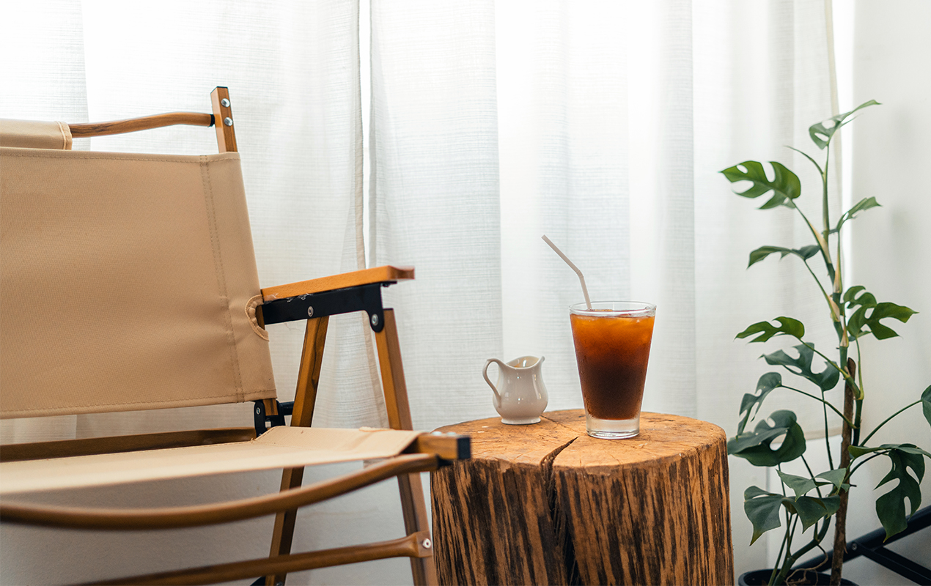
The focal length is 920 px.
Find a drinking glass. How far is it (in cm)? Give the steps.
Location: (613, 362)
Endpoints: (612, 438), (613, 302)
Size in the image = √((613 - 612)² + (438 - 302)²) = 136 px
True size ≈ 14.7 cm
Depth = focal length · true size / size in the image = 920 · 14.7 / 136 = 99.4 cm
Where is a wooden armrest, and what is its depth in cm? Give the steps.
Location: (340, 282)
Endpoints: (262, 295), (413, 269)
Size in the image = √((413 - 262)² + (295 - 269)²) = 153 px
True size ≈ 15.4 cm
Depth = focal length · true size / size in the image = 920 · 15.4 / 153 = 92.6 cm
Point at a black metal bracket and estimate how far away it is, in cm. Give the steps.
Location: (330, 305)
Endpoints: (262, 310), (381, 300)
Size in the image = √((381 - 262)² + (310 - 300)²) = 119 px
True size ≈ 12.5 cm
Depth = focal length · true size / size in the image = 920 · 12.5 / 119 = 96.6 cm
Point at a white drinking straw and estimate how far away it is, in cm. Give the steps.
Location: (572, 268)
Endpoints: (545, 234), (590, 308)
Size in the image = √((590 - 545)² + (308 - 234)²) = 87 px
True size ≈ 9.5 cm
Depth = focal length · true size / size in the image = 920 · 9.5 / 87 = 100.5 cm
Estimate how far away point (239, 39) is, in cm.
119.4
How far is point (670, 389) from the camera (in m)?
1.325
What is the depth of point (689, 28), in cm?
131.1
